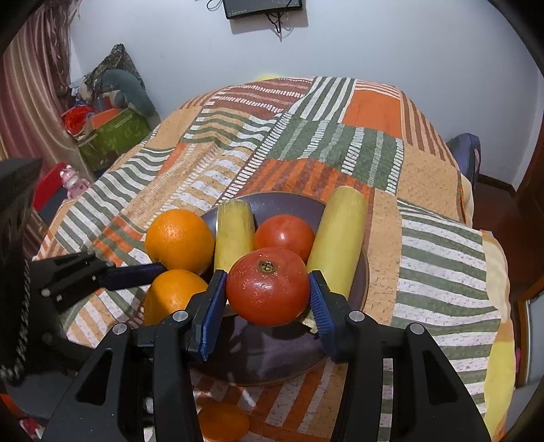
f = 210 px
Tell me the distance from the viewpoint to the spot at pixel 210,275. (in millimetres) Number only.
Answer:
181
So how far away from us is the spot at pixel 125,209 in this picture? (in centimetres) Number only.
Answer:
27.0
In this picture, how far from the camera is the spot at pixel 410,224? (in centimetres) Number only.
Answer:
18.5
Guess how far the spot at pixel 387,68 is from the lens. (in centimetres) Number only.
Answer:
73.5
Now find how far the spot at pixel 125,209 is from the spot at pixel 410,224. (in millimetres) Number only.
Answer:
377
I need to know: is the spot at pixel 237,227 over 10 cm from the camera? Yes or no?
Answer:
Yes
